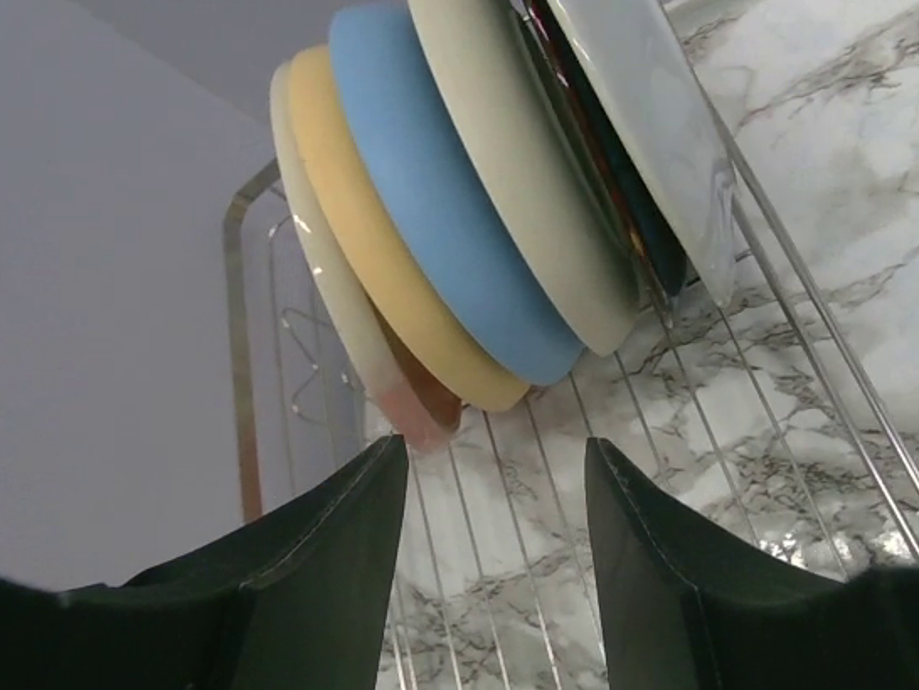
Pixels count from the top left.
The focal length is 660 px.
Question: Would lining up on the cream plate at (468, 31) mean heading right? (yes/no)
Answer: no

